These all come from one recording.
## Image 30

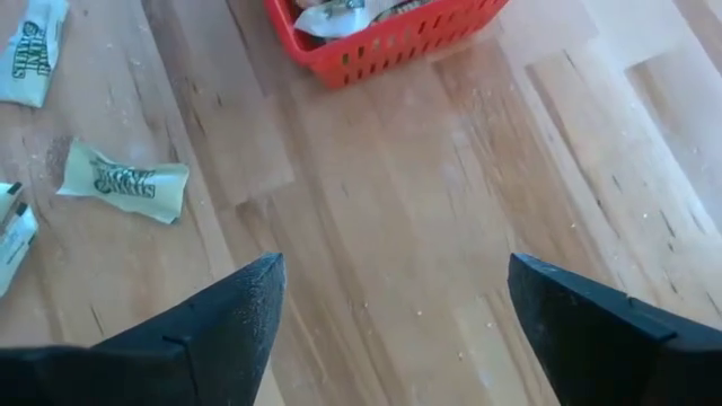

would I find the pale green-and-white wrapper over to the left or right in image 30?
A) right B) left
B) left
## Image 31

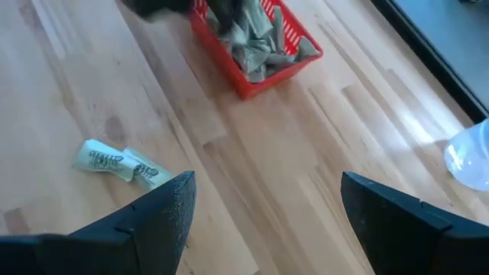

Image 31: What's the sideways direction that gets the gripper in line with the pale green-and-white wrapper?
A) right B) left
B) left
